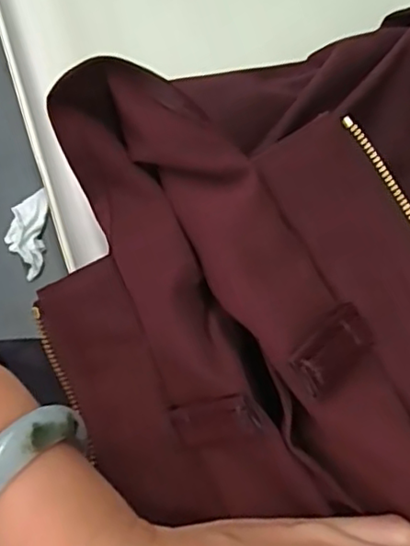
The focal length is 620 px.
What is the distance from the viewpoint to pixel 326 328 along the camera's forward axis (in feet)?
0.72

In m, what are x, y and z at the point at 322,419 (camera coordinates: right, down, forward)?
(0.037, 0.046, 0.211)

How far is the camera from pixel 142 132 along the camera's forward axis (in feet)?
0.75

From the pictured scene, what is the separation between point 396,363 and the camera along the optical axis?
23.1 cm

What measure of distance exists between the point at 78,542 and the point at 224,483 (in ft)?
0.20

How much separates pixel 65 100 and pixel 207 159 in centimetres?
5.8

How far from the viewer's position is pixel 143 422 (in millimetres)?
245

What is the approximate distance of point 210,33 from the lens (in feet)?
1.30

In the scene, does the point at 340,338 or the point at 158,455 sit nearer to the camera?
the point at 340,338

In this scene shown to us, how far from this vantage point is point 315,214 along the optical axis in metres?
0.23

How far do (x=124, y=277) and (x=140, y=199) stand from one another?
3.0cm

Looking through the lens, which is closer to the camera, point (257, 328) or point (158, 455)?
point (257, 328)

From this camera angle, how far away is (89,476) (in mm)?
218

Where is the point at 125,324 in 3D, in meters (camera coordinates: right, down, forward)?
(-0.031, 0.019, 0.242)

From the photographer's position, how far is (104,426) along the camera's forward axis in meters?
0.25

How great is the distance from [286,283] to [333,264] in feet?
0.08

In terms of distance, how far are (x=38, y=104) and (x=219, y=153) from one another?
0.890ft

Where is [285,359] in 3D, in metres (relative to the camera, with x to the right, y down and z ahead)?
(0.025, 0.027, 0.208)

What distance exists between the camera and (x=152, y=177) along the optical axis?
0.24 m

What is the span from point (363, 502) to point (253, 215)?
105 millimetres
